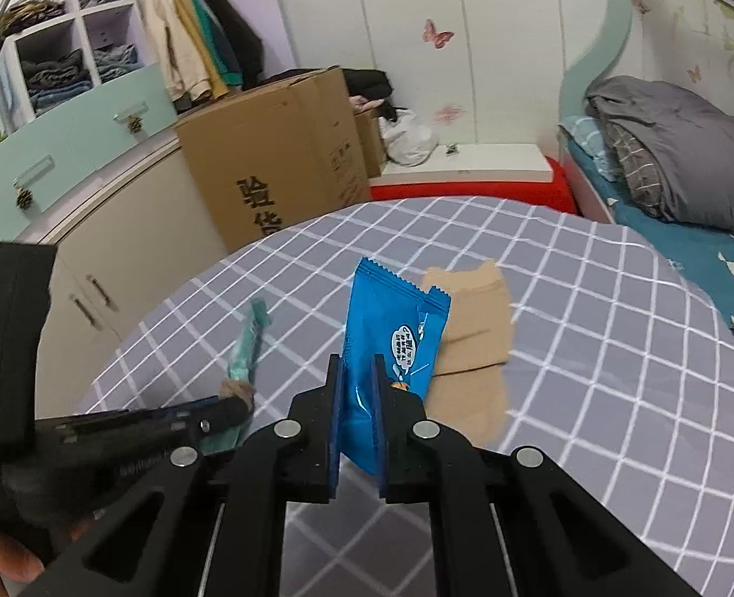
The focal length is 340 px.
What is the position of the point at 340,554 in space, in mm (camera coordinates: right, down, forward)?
(-12, 126, 129)

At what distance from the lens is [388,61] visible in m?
1.13

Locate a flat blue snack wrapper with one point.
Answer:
[388,348]

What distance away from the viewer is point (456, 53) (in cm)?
104.0

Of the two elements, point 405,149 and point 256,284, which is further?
point 405,149

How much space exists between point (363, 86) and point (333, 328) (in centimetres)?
115.6

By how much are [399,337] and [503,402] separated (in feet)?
0.27

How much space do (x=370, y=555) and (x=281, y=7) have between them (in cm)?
164.9

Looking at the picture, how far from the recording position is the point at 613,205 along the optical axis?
2.456ft

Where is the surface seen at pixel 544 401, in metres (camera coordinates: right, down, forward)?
(0.101, 0.060, 0.167)

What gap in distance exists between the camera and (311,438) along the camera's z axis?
3.14 inches

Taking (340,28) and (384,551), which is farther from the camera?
(340,28)

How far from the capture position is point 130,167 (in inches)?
30.12

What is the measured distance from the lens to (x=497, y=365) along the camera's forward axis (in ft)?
0.63

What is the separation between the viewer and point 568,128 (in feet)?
3.44

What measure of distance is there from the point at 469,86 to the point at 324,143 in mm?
780

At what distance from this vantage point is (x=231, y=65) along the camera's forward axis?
0.88 meters

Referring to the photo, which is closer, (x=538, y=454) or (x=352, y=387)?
(x=538, y=454)
